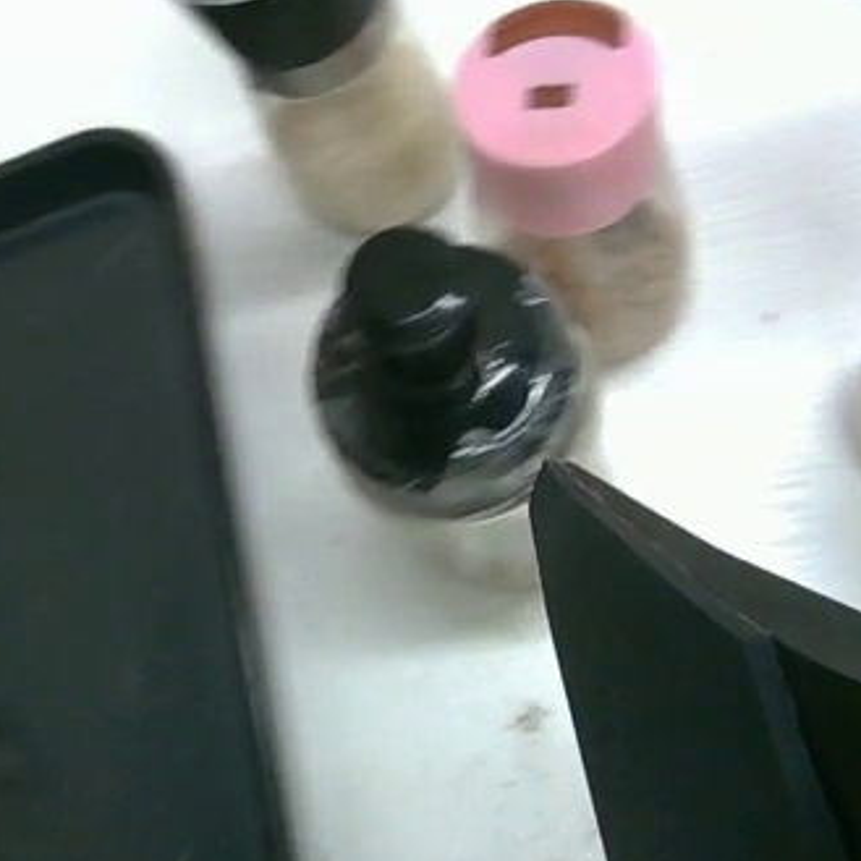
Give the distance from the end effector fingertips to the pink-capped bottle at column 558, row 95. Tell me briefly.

That's about 0.133 meters.

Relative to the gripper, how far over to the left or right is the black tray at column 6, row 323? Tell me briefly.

Just about 0.100 meters left.

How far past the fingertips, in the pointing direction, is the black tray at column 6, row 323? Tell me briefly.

0.187 meters ahead.

